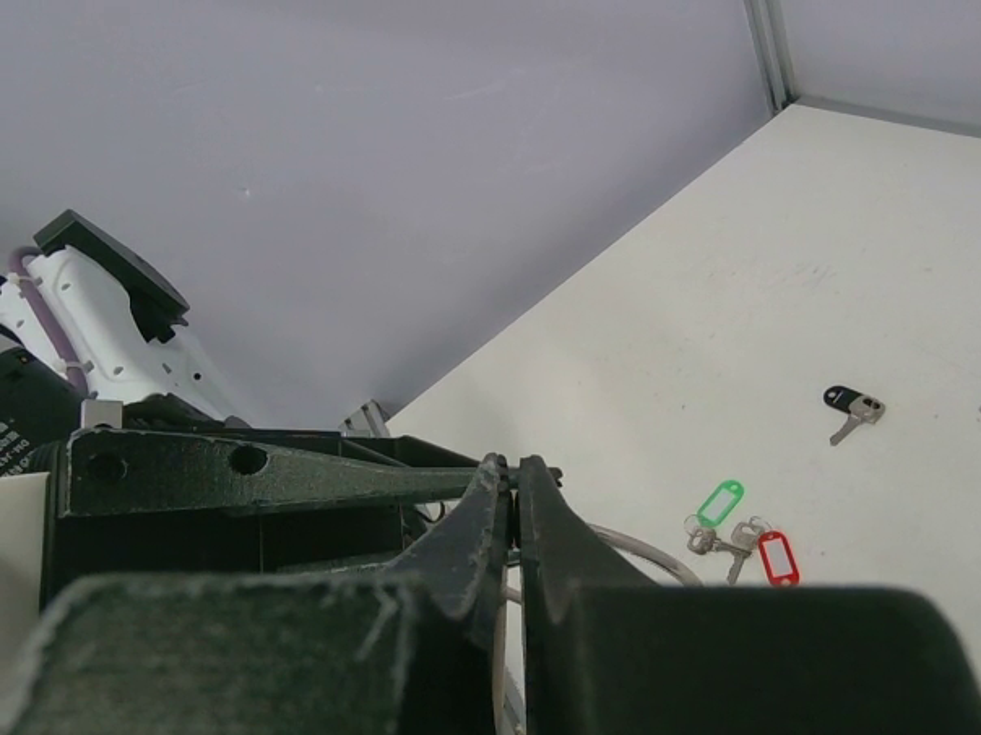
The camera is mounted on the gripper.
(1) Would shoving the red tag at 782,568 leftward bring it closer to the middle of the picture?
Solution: yes
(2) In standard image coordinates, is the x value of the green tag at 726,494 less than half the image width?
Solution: no
